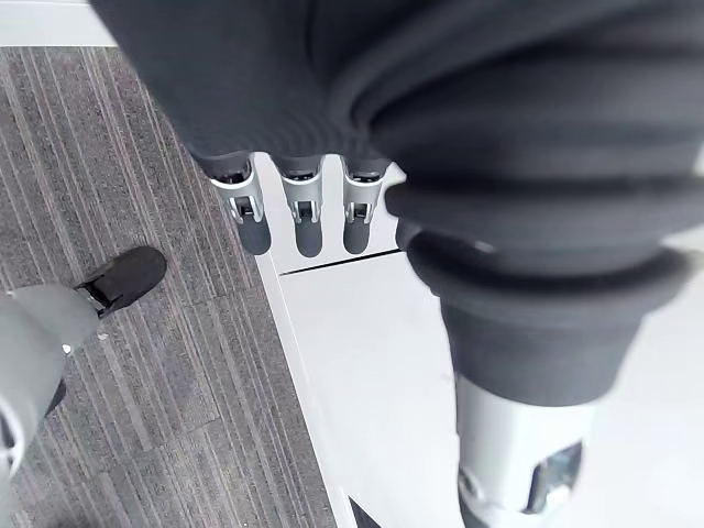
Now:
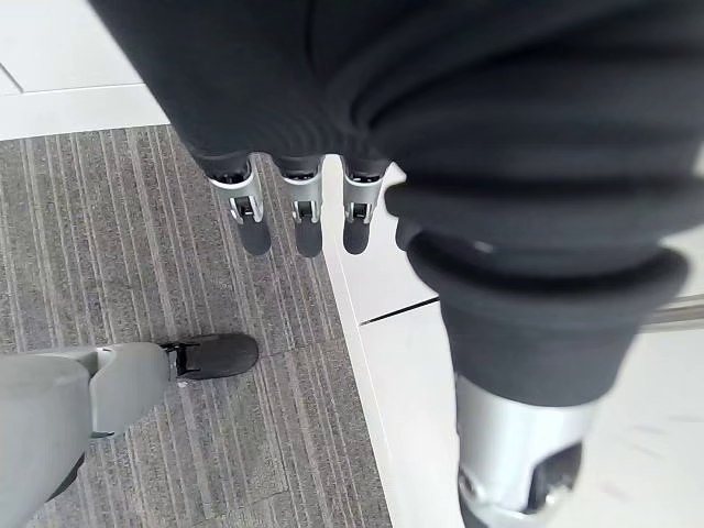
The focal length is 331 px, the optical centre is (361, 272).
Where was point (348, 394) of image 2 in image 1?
[268, 334]
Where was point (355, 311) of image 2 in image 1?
[275, 263]
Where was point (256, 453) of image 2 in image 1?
[187, 391]
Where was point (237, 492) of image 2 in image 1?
[172, 425]
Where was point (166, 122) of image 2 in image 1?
[49, 46]
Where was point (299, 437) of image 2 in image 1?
[227, 374]
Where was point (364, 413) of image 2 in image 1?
[284, 349]
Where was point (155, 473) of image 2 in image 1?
[86, 420]
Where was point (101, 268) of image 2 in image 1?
out of view
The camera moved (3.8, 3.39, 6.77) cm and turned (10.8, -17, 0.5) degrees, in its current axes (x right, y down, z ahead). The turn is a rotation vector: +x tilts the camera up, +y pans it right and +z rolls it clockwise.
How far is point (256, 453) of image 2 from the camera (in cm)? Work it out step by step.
Match in image 1: (187, 391)
Lens distortion: small
Without the rotation = (187, 391) rotated by (-10.8, 17, -0.5) degrees = (290, 452)
Parallax in x = 290 - 256 = 34 px
Pixels from centre = 290 - 361 = -71 px
Depth = (focal length × move right - pixels from centre × move ahead) / parallax = (331 × 3.8 - (-71) × 6.77) / 34 = (1257.8 - (-480.67)) / 34 = 1738.47 / 34 = 51.1 cm
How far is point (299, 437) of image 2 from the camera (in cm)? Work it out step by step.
Match in image 1: (227, 374)
Lens distortion: small
Without the rotation = (227, 374) rotated by (-10.8, 17, -0.5) degrees = (327, 438)
Parallax in x = 327 - 299 = 28 px
Pixels from centre = 327 - 361 = -34 px
Depth = (focal length × move right - pixels from centre × move ahead) / parallax = (331 × 3.8 - (-34) × 6.77) / 28 = (1257.8 - (-230.18)) / 28 = 1487.98 / 28 = 53.1 cm
